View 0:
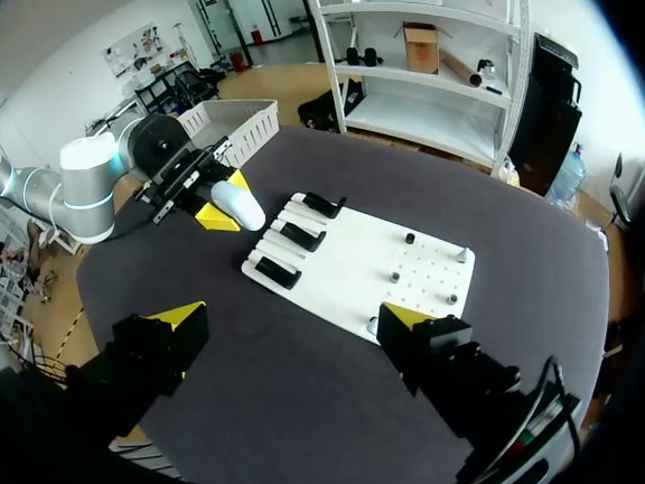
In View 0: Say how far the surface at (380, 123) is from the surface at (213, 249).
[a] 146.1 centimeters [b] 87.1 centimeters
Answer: [a]
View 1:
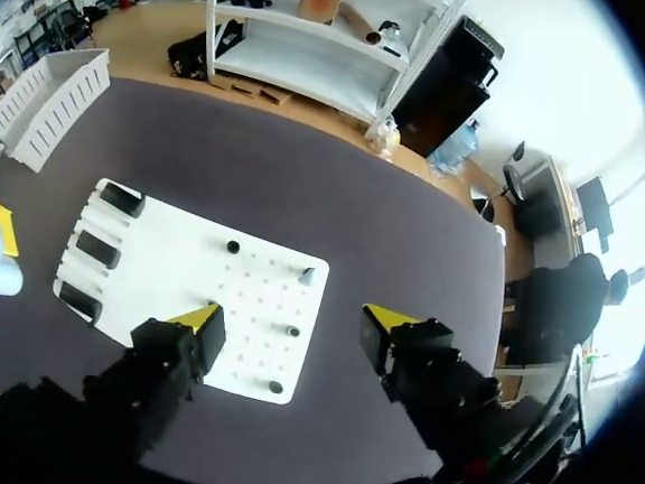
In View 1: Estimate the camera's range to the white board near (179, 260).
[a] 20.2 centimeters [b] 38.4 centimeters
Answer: [a]
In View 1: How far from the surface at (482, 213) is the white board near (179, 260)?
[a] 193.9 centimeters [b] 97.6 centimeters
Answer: [a]
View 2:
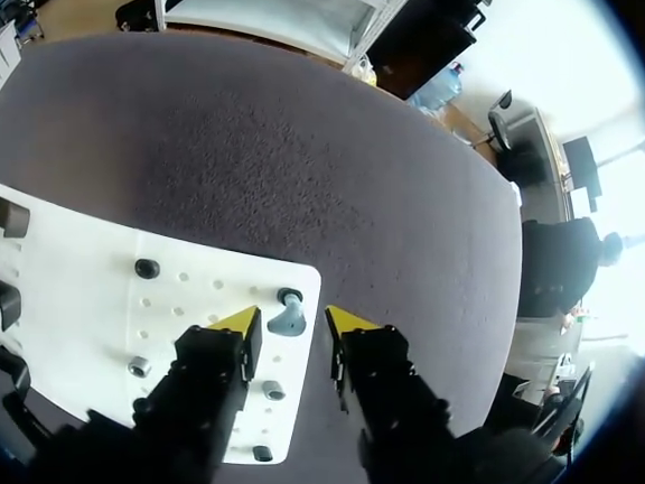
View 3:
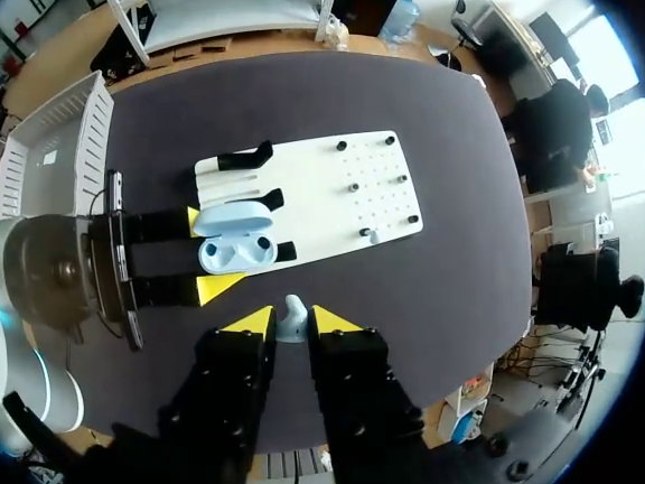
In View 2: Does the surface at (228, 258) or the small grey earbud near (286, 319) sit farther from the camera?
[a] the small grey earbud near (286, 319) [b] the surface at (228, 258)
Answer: [b]
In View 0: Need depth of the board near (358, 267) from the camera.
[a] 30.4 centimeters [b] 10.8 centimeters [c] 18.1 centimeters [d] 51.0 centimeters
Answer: [a]
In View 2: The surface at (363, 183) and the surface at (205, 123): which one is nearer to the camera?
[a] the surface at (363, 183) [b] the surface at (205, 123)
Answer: [b]
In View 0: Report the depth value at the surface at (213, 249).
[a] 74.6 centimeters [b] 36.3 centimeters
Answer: [b]
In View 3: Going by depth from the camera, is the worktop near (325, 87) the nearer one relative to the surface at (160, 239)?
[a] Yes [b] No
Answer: [b]
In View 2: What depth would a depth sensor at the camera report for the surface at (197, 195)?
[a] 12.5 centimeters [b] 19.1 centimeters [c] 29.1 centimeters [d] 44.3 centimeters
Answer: [a]
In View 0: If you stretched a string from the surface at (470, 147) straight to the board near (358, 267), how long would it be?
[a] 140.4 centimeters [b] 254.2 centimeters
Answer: [a]
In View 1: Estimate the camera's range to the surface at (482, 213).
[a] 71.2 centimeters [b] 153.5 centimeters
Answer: [b]
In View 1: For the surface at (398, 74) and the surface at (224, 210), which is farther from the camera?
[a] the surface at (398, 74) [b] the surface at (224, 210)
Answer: [a]
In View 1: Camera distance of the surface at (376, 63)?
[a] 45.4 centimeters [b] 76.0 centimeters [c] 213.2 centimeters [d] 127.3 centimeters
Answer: [d]
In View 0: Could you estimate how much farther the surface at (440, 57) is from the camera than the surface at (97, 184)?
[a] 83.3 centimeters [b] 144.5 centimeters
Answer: [a]
